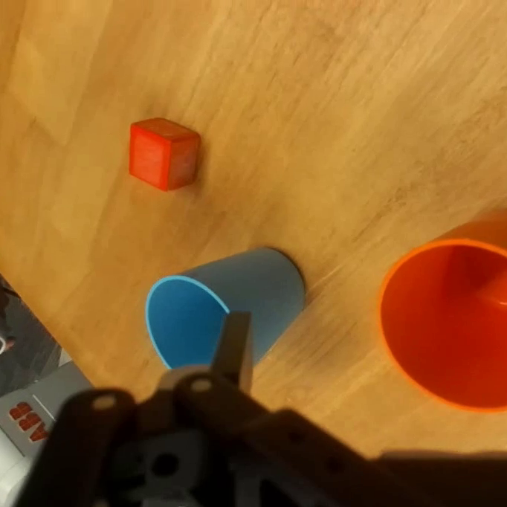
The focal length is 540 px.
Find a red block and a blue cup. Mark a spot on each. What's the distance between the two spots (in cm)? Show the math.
Red block: pixel (163, 154), depth ~ 35.3 cm
Blue cup: pixel (273, 290), depth ~ 33.1 cm
Difference in the image plane ~ 11.3 cm
Depth difference = 35.3 - 33.1 = 2.2 cm
Distance = sqrt(difference in the image plane**2 + depth difference**2) = sqrt(11.3**2 + 2.2**2) = 11.5 cm
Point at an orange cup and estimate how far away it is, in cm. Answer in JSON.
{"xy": [462, 327], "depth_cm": 27.6}
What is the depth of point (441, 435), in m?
0.349
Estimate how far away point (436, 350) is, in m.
0.259
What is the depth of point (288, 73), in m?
0.315
